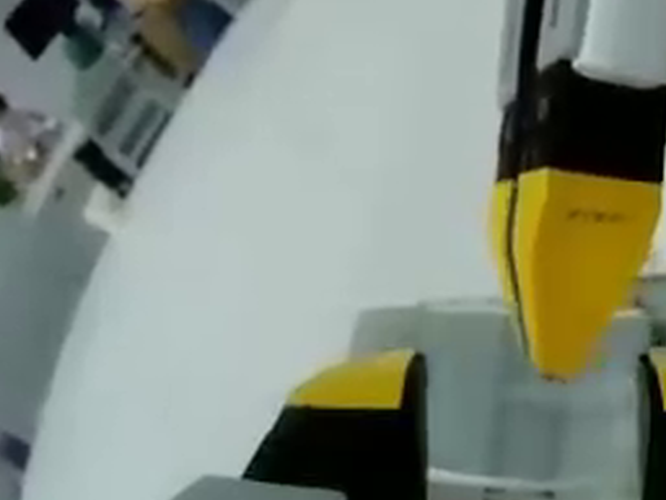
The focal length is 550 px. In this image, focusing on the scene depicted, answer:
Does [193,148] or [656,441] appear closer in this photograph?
[656,441]

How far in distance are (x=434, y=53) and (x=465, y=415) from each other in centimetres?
39.6

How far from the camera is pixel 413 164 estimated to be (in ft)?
1.552

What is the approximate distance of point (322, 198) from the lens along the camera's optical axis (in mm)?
557

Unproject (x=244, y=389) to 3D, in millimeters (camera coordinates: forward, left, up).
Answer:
(495, 87, -129)

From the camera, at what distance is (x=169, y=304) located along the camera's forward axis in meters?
0.705

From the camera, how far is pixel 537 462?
9.92 inches

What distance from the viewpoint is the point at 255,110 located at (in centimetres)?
84.3

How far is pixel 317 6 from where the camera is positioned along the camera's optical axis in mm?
929

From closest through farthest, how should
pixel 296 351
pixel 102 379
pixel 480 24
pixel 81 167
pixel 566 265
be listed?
pixel 566 265 → pixel 296 351 → pixel 480 24 → pixel 102 379 → pixel 81 167

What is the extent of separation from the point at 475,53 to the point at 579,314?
1.442 feet

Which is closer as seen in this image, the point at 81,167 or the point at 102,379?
the point at 102,379

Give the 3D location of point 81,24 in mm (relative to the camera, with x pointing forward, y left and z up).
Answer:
(3342, 1862, 1365)

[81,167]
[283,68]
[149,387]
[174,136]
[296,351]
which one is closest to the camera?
[296,351]

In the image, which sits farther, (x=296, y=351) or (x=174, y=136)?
(x=174, y=136)

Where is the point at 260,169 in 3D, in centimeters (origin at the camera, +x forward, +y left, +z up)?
(70.4, 9.5, 9.8)

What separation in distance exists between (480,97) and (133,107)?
280.9 cm

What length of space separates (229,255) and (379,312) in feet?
1.068

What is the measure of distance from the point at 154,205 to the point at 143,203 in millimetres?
75

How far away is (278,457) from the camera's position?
82 mm

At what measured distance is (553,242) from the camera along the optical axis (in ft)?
0.347

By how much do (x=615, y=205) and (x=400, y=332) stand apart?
0.255 metres

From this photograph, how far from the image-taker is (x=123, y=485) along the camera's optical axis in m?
0.589
